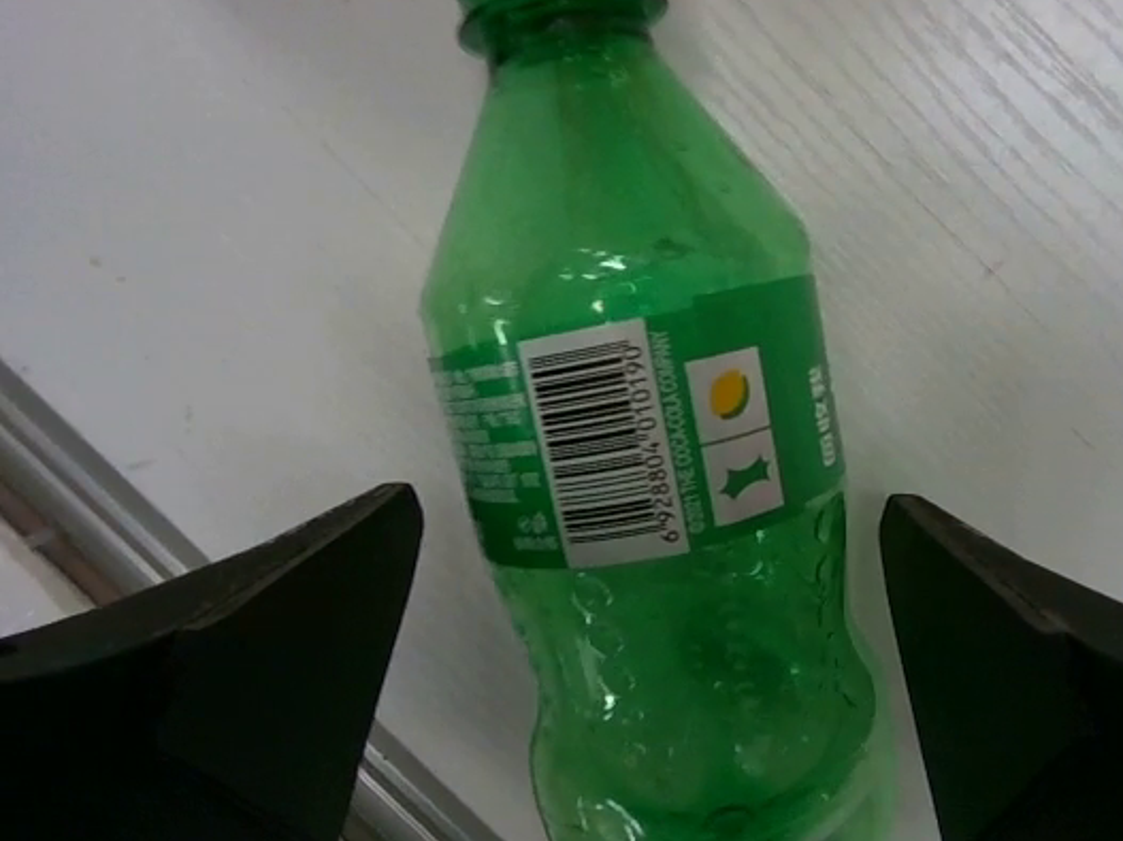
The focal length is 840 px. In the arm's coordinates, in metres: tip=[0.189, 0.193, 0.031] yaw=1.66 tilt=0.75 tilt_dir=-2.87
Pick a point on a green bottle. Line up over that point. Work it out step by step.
Green bottle: at (638, 537)
Where the gripper would land: (647, 516)
Error right in the image ≈ 0.006 m
Error up in the image ≈ 0.006 m, after correcting for the viewing angle (in raw pixels, the point is below the landing spot)
Image right, in the arm's axes = (cos(yaw), sin(yaw)) = (cos(1.66), sin(1.66)) = (-0.089, 0.996)
Image up, in the arm's axes = (-sin(yaw), cos(yaw)) = (-0.996, -0.089)
Move = error right × image right + error up × image up = 0.006 × (-0.089, 0.996) + 0.006 × (-0.996, -0.089) = (-0.007, 0.005) m
Goal = tip + move = (0.189, 0.193) + (-0.007, 0.005) = (0.182, 0.198) m
Distance to move = √((-0.007)² + 0.005²) = 0.009 m
Lined up to begin with (within 0.02 m)? 0.009 < 0.02, so yes
